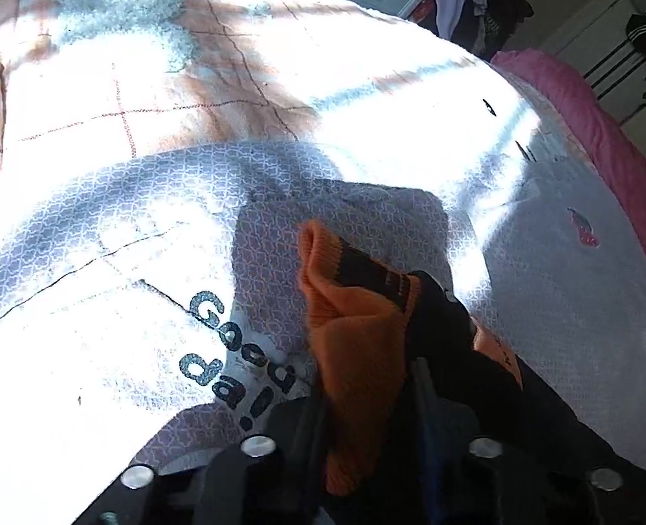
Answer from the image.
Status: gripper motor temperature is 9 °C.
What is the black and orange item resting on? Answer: The black and orange item is resting on a light-coloured patterned fabric.
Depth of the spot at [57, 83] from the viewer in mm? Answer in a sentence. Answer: The camera depth at the spot at [57, 83] is 139 mm.
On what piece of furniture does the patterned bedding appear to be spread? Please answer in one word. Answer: Bed
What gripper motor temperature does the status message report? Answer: The status message reports a gripper motor temperature of 9 °C.
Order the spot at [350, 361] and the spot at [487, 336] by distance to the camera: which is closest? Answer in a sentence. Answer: Out of the spot at [350, 361] and the spot at [487, 336], closest to the camera is the spot at [350, 361].
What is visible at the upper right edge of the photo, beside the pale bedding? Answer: It is a piece of pink fabric.
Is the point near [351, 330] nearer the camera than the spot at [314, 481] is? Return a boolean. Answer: False
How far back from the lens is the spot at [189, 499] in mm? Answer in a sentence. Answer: The camera depth at the spot at [189, 499] is 68 mm.
